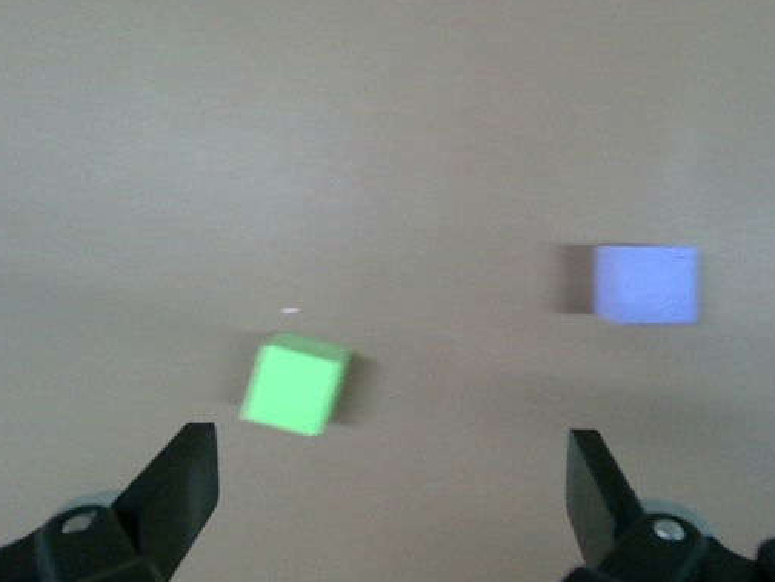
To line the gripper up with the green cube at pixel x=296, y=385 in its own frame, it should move 3.7 inches to the left and 3.2 inches down.
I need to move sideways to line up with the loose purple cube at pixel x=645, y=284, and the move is 6.9 inches to the right.
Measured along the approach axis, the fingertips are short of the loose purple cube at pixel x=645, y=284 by 11.7 inches.
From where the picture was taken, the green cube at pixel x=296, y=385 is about 18.1 inches away.
